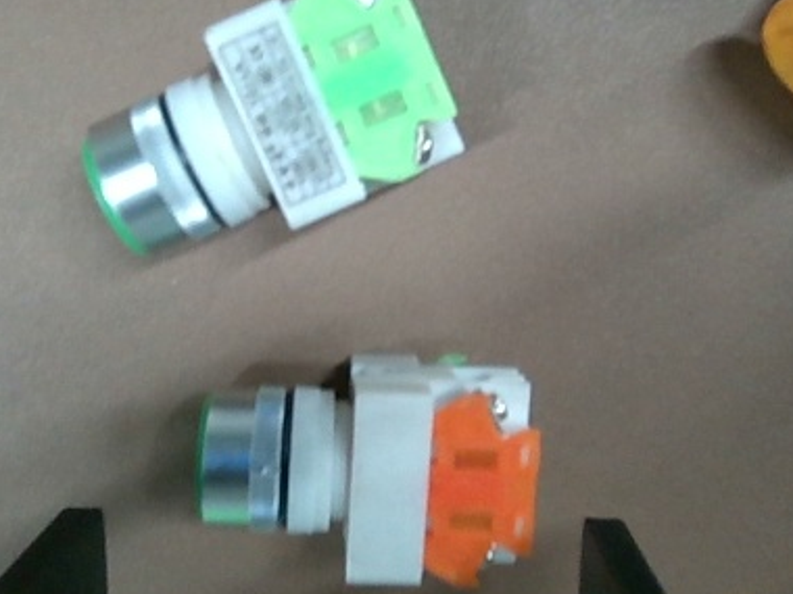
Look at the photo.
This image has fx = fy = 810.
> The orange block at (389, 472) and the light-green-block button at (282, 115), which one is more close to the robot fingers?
orange block
